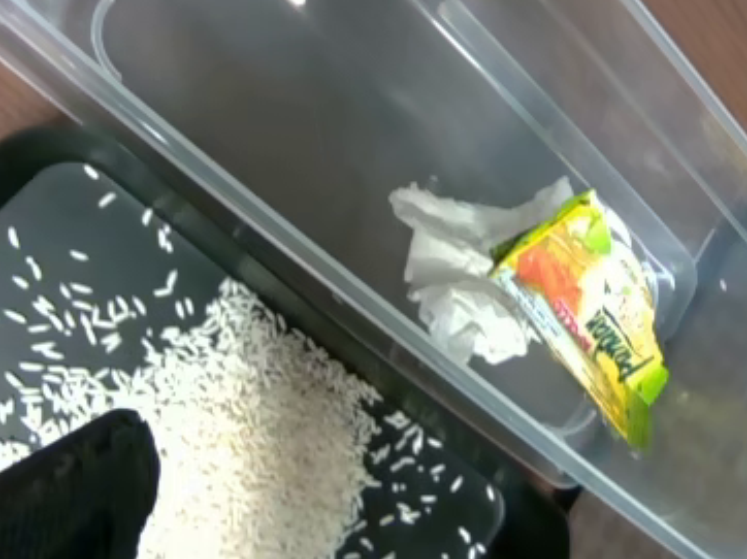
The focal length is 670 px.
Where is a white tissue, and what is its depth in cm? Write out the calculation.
Pixel: (461, 227)
Edges: (482, 205), (490, 362)
Size in the image = sqrt((490 - 482)^2 + (362 - 205)^2) = 157 px
Real size: about 6.5 cm
Distance from the camera = focal length * real size / size in the image = 670 * 6.5 / 157 = 27.7 cm
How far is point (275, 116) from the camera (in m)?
0.266
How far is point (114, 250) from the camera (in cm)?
24.1
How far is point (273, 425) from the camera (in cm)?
26.5
